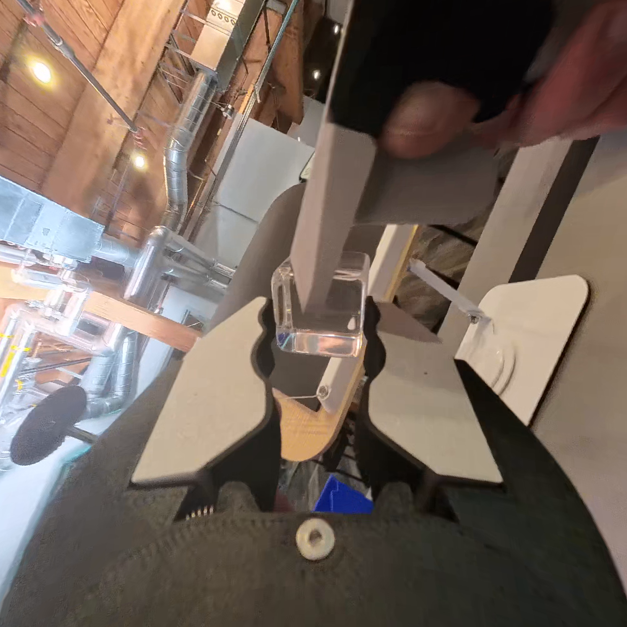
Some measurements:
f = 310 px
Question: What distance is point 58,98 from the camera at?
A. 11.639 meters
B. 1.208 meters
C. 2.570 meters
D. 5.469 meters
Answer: C

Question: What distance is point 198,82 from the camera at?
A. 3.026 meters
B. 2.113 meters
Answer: A

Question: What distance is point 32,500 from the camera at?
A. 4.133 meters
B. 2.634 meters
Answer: B

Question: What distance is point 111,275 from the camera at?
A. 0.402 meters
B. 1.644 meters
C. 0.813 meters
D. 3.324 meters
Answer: D

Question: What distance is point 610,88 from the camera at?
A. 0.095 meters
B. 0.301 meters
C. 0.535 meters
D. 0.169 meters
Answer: A

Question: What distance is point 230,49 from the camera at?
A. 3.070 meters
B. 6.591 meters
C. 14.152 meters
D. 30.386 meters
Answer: A

